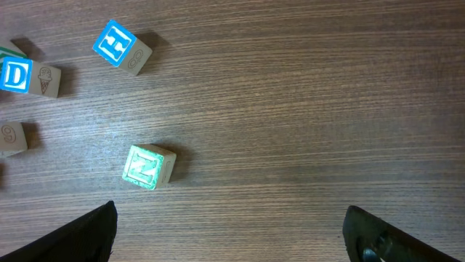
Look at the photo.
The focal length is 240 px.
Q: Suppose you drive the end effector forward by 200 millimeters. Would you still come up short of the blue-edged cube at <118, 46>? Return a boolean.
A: false
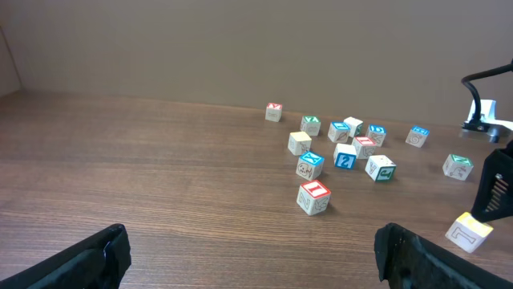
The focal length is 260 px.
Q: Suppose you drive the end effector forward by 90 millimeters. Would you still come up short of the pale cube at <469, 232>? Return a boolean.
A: true
